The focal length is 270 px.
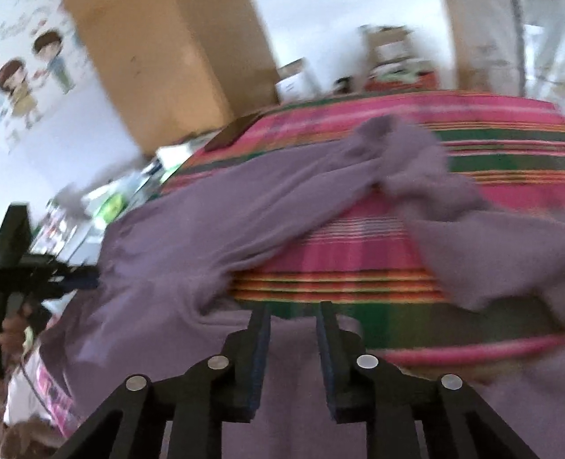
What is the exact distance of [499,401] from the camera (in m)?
0.10

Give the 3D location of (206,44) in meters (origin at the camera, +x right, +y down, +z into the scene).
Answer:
(-0.327, -0.778, 0.933)

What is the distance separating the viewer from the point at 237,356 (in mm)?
83

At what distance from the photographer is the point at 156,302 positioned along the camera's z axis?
25.1 cm

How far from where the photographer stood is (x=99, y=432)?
0.04 m

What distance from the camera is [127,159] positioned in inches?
59.09

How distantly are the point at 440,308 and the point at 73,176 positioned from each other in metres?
1.70

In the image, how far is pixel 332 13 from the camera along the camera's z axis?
103.9cm

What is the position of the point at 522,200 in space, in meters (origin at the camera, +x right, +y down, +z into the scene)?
(0.241, -0.032, 0.197)

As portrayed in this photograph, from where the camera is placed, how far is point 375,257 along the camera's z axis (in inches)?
8.74

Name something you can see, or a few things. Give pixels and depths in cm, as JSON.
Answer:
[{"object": "wardrobe", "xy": [155, 43], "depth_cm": 91.0}, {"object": "bunched leg", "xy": [413, 163], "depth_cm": 23.5}, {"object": "blanket", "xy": [520, 145], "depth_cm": 25.1}, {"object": "trousers", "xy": [217, 217], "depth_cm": 32.7}]

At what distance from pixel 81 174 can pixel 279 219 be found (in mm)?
1536

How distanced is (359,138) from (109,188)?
1.26m

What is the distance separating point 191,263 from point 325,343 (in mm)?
217

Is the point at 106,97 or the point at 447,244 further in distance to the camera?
the point at 106,97

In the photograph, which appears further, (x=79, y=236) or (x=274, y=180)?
(x=79, y=236)

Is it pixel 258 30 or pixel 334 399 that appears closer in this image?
pixel 334 399

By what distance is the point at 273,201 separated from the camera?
0.31m
